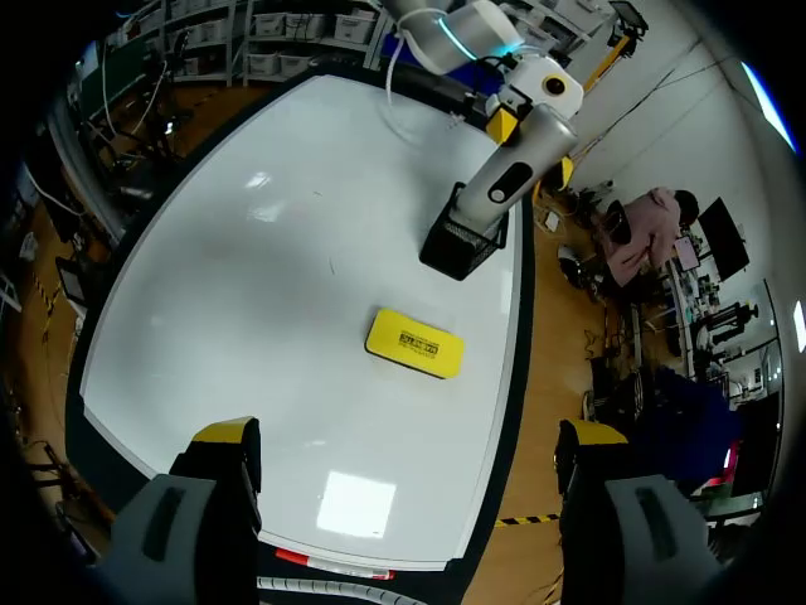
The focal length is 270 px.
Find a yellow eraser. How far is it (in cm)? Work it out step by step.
Location: (398, 339)
Edge pixels: (372, 328), (460, 363)
Size in pixels = √((460 − 372)² + (363 − 328)²) = 95 px
Actual size ≈ 10.9 cm
Depth = focal length × actual size ÷ size in pixels = 270 × 10.9 ÷ 95 = 31.0 cm
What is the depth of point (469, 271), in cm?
36.3
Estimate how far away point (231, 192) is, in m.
0.301
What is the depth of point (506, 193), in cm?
23.0
